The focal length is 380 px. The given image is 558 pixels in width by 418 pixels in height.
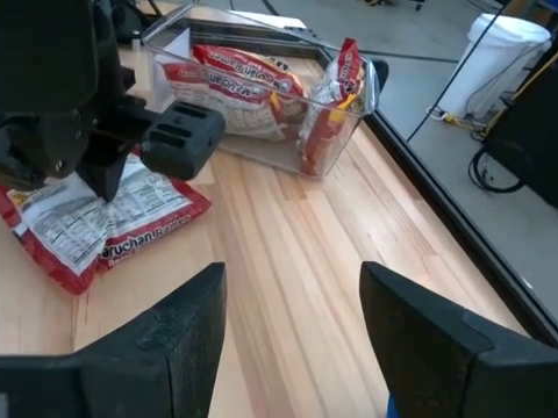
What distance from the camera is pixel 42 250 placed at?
10.51 inches

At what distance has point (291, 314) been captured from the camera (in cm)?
31.2

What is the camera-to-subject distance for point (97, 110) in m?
0.216

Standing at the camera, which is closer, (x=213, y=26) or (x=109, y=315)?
(x=109, y=315)

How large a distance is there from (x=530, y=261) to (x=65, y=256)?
193.6 cm

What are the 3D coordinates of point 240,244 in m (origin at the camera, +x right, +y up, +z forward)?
(-0.036, -0.033, 0.349)

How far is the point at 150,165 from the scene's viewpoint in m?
0.211

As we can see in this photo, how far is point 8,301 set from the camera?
0.257 m

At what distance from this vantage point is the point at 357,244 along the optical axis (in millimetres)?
390

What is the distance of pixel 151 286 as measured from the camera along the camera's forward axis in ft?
0.970

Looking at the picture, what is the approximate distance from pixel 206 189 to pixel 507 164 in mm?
2228

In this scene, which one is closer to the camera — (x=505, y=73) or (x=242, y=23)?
(x=242, y=23)

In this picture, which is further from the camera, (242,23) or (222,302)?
(242,23)

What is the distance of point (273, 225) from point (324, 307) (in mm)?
96

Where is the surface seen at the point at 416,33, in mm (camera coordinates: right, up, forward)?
(1272, 1630, 3541)

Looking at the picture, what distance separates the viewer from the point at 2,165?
173 millimetres

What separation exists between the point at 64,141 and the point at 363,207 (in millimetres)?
320

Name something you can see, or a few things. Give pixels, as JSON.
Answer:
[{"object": "clear bin", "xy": [340, 114]}]
